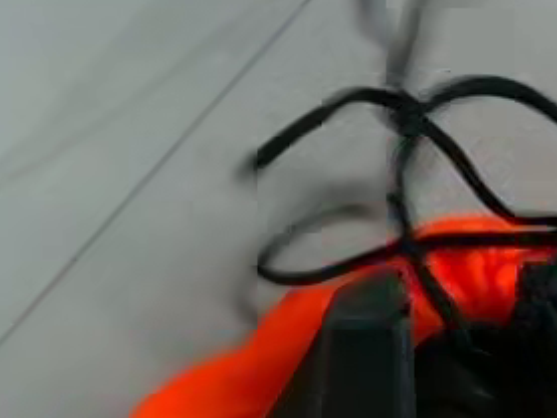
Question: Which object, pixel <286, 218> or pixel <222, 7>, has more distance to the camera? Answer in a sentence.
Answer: Pixel <222, 7> is more distant.

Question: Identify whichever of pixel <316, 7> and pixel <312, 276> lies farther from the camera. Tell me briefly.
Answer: Probably pixel <316, 7>.

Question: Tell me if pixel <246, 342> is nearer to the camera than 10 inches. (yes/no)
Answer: Yes.

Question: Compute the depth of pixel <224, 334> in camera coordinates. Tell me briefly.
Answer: Roughly 4.9 inches from the viewpoint.

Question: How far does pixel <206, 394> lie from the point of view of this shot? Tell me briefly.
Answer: About 4.5 inches from the camera.

